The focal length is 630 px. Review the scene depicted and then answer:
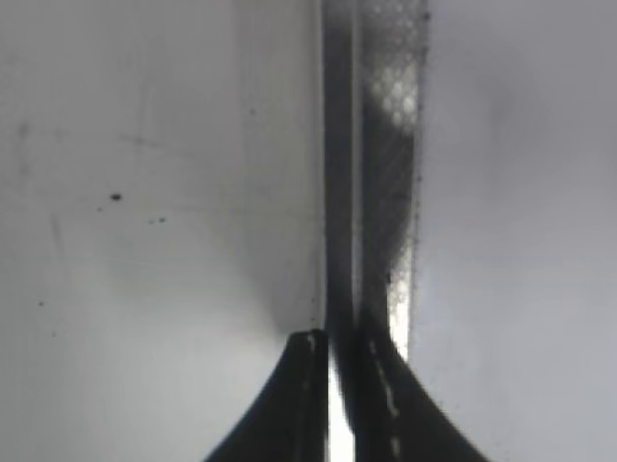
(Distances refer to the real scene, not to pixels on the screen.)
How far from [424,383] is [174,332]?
53mm

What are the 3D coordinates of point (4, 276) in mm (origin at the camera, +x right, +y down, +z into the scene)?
(-57, 8, 120)

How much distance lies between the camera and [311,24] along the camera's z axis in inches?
4.04

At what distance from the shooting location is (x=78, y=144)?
10.9 cm

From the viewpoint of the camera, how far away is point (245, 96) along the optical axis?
4.22 inches

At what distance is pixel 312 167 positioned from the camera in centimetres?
11.3

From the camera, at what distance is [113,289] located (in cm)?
12.2

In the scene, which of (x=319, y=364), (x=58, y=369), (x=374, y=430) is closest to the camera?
(x=374, y=430)

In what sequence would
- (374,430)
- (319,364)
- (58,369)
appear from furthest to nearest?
(58,369), (319,364), (374,430)

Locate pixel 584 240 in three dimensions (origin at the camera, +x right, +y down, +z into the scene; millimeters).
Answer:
(53, 2, 120)

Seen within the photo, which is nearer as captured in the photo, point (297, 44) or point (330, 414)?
point (297, 44)

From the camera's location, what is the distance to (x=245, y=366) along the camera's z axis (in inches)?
5.10

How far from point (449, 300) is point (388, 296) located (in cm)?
1.2

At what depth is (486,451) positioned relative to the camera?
141mm

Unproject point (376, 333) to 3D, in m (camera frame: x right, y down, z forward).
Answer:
(0.014, 0.020, 0.126)

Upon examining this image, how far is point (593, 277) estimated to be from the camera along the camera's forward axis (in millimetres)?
124

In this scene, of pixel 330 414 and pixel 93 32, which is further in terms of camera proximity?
pixel 330 414

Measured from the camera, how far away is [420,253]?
120mm

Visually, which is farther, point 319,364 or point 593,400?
point 593,400

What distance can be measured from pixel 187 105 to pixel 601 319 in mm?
92

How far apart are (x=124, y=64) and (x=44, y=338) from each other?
5.8cm

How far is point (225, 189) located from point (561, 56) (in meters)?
0.062

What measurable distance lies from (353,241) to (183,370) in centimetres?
4.4
